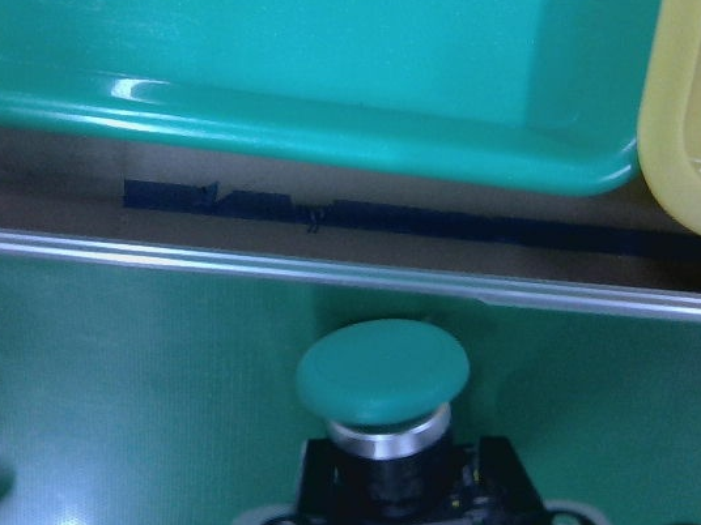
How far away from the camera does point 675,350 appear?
158 millimetres

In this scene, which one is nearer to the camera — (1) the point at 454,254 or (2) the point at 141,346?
(2) the point at 141,346

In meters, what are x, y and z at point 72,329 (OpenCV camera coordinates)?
(-0.071, 0.017, 0.158)

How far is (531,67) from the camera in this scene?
0.206m

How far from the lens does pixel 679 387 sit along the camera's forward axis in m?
0.160

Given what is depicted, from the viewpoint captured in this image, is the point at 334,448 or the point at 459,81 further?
the point at 459,81

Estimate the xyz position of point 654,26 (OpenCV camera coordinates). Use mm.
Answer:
(91, -71, 179)

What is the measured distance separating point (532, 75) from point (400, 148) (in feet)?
0.189

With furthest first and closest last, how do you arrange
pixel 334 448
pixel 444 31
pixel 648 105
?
pixel 444 31 → pixel 648 105 → pixel 334 448

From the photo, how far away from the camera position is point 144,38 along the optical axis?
205 mm

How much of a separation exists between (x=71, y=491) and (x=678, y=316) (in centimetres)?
16.9

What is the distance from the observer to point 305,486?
0.133 metres

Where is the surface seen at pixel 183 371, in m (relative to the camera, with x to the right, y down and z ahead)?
(-0.044, 0.029, 0.161)

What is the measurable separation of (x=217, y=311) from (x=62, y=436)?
5.6 centimetres

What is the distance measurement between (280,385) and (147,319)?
1.51 inches

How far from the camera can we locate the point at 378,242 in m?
0.218

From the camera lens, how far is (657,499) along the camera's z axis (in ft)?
0.551

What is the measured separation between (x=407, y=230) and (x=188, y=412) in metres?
0.099

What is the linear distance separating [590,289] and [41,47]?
19.1 centimetres

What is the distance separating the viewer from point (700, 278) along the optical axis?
0.220m

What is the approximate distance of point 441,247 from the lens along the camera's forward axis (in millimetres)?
218

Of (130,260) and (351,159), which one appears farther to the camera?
(351,159)

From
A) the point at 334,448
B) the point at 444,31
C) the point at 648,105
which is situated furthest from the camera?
the point at 444,31
